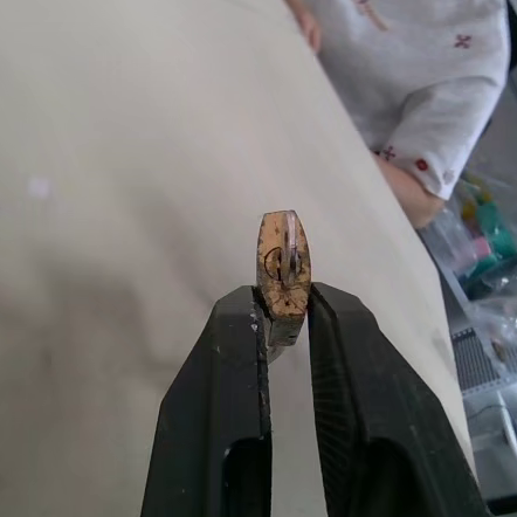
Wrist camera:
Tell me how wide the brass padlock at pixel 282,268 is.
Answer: 0.4 inches.
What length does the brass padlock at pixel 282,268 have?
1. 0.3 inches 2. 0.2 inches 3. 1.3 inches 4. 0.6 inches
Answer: 3
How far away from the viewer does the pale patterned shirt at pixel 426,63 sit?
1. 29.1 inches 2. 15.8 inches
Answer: 1
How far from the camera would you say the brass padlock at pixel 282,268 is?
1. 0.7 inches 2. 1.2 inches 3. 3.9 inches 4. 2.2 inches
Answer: 3
